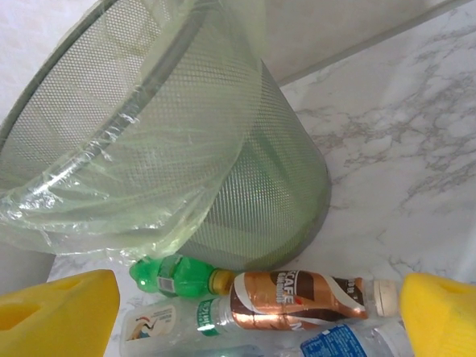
In image coordinates where y increases downward, which object has the smaller y value: the loose pale-green liner near (161,163) or the green bottle near (173,276)?
The loose pale-green liner
In a copy of this image mirrored left-to-right, is the brown bottle near (294,292) to the left or right of the loose pale-green liner near (161,163)?
Left
If a spotlight sweeping sideways lit the brown bottle near (294,292) first and then the green bottle near (173,276), which way was it moving, left or right?
Left
Suppose a robot must pull the loose pale-green liner near (161,163), not push it, so it ends up further off-centre in the image. Which side of the loose pale-green liner near (161,163) should the gripper hold, right or left?
Left
Someone ordered these by distance from the lens, farthest first: the loose pale-green liner near (161,163), then the green bottle near (173,276). Is that correct or wrong?
Wrong
